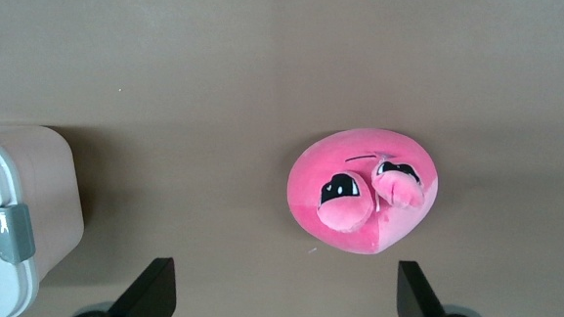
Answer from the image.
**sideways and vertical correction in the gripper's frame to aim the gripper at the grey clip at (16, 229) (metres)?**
Left: 0.317m and down: 0.076m

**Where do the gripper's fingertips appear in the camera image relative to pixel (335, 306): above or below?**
Above

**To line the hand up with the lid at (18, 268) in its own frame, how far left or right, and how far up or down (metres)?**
Left: 0.326m and down: 0.125m

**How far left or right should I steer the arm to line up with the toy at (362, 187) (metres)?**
Right: 0.059m

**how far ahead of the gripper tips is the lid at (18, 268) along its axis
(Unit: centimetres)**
About 25.5cm

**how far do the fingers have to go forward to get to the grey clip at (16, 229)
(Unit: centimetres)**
About 24.6cm

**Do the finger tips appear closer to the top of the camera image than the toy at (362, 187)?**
No

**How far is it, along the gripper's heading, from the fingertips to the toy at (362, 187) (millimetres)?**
About 205mm

